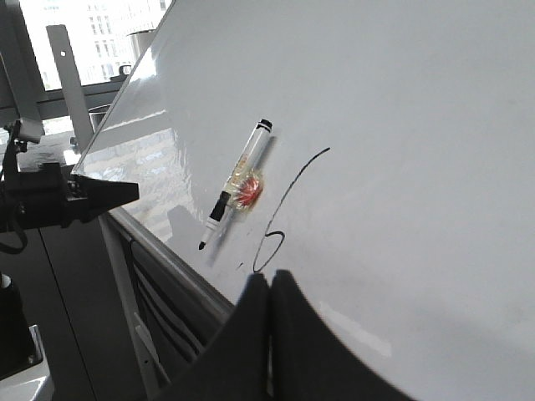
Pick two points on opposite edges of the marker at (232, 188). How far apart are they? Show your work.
Physical span ~ 13.8 cm
Endpoints: (201, 249), (268, 121)
Span in pixels = sqrt((268 - 201)**2 + (249 - 121)**2) = 144 px
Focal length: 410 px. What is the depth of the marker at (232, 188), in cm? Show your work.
Distance from the camera = focal length * physical span / span in pixels = 410 * 13.8 / 144 = 39.3 cm
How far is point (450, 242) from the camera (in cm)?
23.8
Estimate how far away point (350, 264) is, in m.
0.281
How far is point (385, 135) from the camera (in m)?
0.304
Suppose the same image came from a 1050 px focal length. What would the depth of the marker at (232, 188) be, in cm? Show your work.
Distance from the camera = focal length * physical span / span in pixels = 1050 * 13.8 / 144 = 100.6 cm
